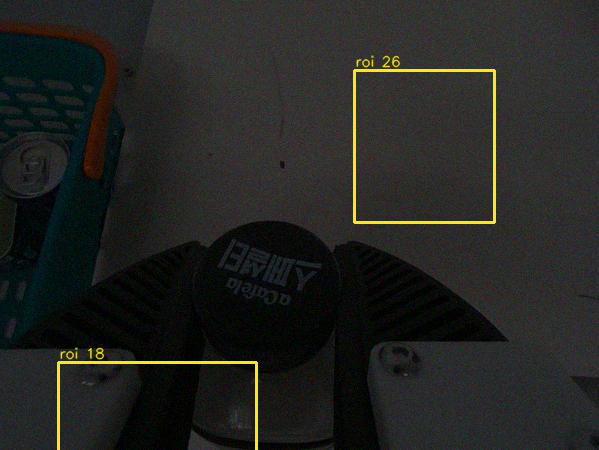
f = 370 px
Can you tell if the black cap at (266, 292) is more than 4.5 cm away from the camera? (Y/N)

Y

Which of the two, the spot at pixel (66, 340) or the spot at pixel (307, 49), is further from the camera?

the spot at pixel (307, 49)

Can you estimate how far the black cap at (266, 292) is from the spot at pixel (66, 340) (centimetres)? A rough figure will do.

~5 cm

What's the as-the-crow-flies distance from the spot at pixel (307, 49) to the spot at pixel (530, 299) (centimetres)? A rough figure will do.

~28 cm

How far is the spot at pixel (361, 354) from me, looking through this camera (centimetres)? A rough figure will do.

~8 cm

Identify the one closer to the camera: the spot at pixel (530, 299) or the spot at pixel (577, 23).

the spot at pixel (530, 299)

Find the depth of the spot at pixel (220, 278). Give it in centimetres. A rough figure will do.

~10 cm

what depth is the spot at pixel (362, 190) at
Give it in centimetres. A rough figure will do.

~29 cm

